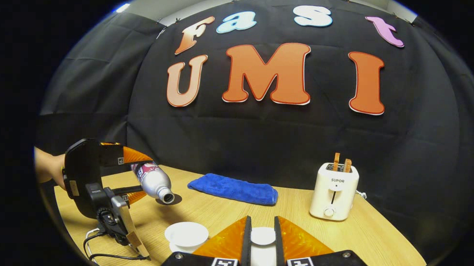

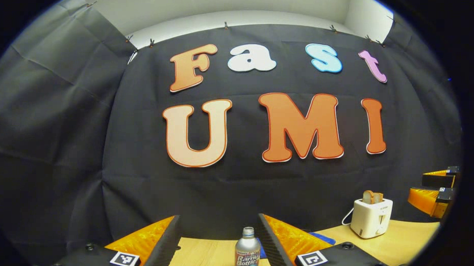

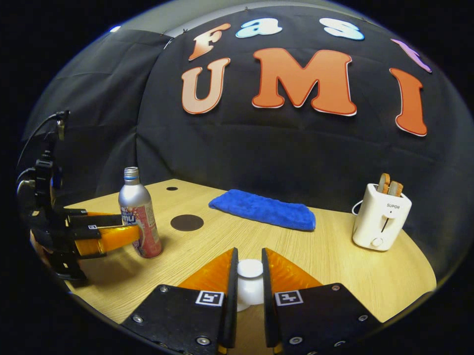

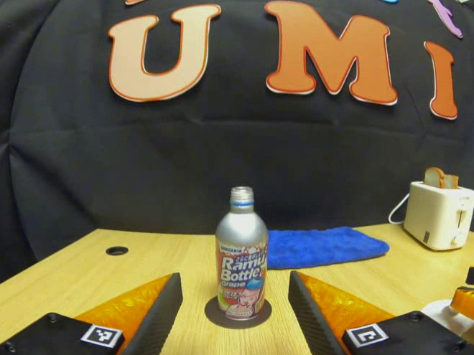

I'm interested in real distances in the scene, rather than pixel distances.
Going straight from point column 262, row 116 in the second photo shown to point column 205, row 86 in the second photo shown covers 0.257 m.
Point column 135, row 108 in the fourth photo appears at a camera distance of 0.372 m.
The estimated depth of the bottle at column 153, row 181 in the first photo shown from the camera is 0.229 m.
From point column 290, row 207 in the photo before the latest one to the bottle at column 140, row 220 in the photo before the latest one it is 0.436 m.
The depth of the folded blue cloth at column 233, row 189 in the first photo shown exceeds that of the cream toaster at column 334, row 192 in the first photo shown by 0.248 m.
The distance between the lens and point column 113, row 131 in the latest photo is 0.381 m.
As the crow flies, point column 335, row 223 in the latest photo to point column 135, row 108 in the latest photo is 0.473 m.
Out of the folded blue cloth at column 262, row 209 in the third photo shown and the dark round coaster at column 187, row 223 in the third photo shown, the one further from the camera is the folded blue cloth.
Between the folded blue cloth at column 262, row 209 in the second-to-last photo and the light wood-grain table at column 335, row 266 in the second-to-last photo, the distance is 0.300 m.
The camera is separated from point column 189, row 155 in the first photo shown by 0.742 m.
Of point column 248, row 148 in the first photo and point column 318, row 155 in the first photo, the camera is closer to point column 318, row 155 in the first photo.
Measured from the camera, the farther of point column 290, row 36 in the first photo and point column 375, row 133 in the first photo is point column 290, row 36 in the first photo.
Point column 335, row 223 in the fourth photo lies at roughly 0.446 m from the camera.
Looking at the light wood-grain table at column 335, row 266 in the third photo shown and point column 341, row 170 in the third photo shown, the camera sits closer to the light wood-grain table at column 335, row 266 in the third photo shown.
